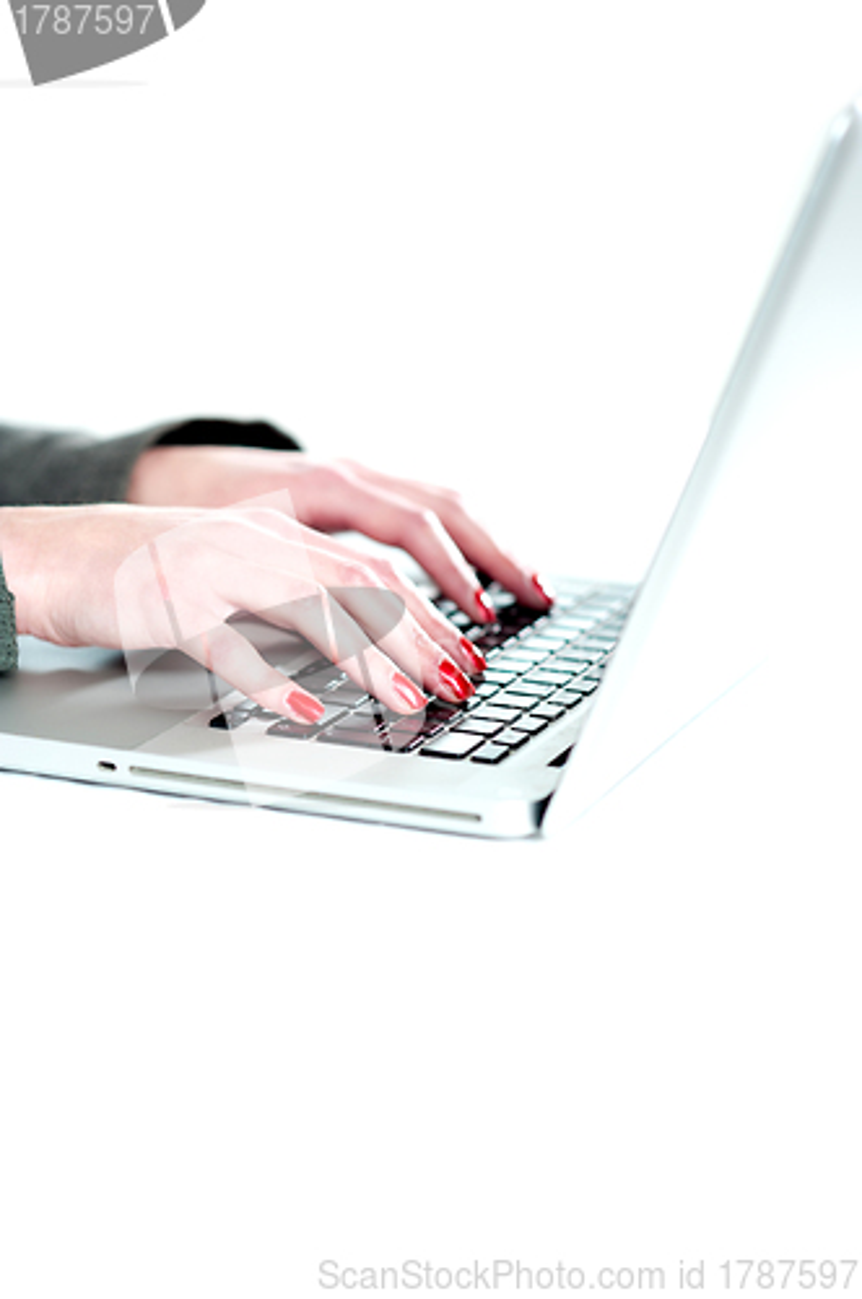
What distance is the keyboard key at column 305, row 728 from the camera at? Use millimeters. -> It's about 715 millimeters away.
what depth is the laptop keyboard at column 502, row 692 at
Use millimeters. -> Around 764 millimeters.
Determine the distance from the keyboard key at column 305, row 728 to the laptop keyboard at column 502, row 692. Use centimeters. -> About 9.0 centimeters, straight-line.
